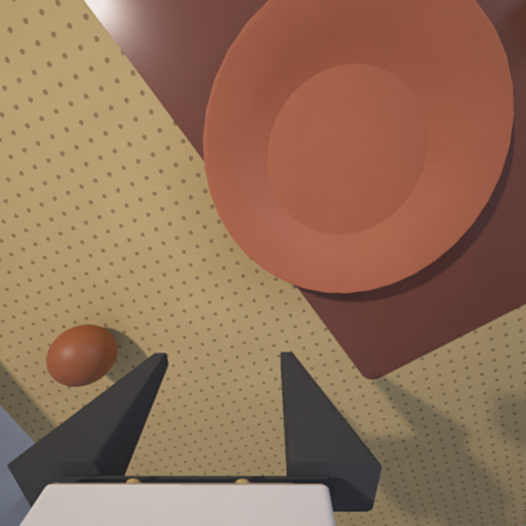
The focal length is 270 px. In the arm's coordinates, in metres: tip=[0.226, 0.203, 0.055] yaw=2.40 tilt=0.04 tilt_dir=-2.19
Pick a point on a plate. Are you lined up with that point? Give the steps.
Plate: at (357, 136)
Going straight down, the gripper lands at: (242, 278)
Gap right in the picture ~ 0.097 m
Gap up in the picture ~ 0.122 m
Picture right, in the arm's axes = (cos(yaw), sin(yaw)) = (cos(2.40), sin(2.40)) = (-0.737, 0.675)
Picture up, in the arm's axes = (-sin(yaw), cos(yaw)) = (-0.675, -0.737)
Move = gap right * picture right + gap up * picture up = 0.097 * (-0.737, 0.675) + 0.122 * (-0.675, -0.737) = (-0.154, -0.024) m
New position = tip + move = (0.226, 0.203) + (-0.154, -0.024) = (0.072, 0.179) m
Length of the move = sqrt((-0.154)**2 + (-0.024)**2) = 0.156 m
Lined up (within 0.02 m)? 0.156 >= 0.02, so no
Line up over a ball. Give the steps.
Ball: at (82, 355)
Going straight down, the gripper lands at: (242, 278)
Gap right in the picture ~ -0.139 m
Gap up in the picture ~ -0.051 m
Picture right, in the arm's axes = (cos(yaw), sin(yaw)) = (cos(2.40), sin(2.40)) = (-0.737, 0.675)
Picture up, in the arm's axes = (-sin(yaw), cos(yaw)) = (-0.675, -0.737)
Move = gap right * picture right + gap up * picture up = -0.139 * (-0.737, 0.675) + (-0.051) * (-0.675, -0.737) = (0.137, -0.056) m
New position = tip + move = (0.226, 0.203) + (0.137, -0.056) = (0.363, 0.147) m
Length of the move = sqrt(0.137**2 + (-0.056)**2) = 0.148 m
Already lined up (within 0.02 m)? 0.148 >= 0.02, so no
